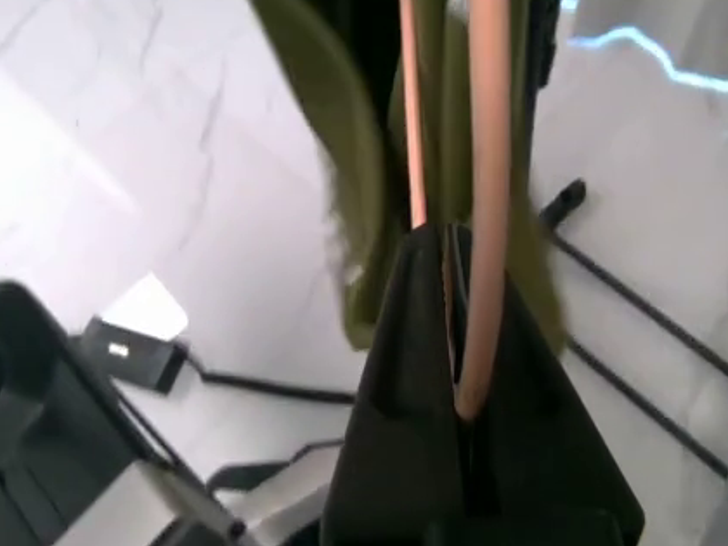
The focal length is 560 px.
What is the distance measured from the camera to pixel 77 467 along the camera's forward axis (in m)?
0.40

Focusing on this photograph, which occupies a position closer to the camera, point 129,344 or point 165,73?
point 129,344

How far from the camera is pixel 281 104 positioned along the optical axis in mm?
1347

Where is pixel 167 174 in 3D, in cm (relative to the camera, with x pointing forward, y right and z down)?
(130.7, -45.0, -22.9)

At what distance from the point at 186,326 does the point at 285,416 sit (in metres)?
0.28

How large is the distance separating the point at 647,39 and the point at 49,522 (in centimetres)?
139.3

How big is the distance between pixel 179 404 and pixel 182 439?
6.5cm

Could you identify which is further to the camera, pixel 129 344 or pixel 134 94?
pixel 134 94

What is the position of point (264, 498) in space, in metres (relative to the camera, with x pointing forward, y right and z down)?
(0.739, -0.128, 0.292)

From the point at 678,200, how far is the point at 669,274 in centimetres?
16.9

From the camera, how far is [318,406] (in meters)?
1.02

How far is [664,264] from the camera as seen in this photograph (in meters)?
1.02

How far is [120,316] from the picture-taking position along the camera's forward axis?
3.807 ft

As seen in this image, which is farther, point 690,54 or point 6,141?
point 6,141

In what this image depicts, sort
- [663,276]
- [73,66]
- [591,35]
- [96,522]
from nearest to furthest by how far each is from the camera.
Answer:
[96,522] → [663,276] → [591,35] → [73,66]

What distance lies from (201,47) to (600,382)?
1.26 meters

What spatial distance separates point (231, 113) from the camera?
1.36m

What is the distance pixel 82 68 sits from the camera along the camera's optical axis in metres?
1.50

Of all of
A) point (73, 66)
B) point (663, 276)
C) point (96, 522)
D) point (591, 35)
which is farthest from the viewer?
point (73, 66)

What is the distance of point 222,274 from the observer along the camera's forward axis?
1.17 m

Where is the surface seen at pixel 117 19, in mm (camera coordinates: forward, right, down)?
(1568, -686, -707)

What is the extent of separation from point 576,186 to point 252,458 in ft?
2.63

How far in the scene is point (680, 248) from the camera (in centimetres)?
102.8
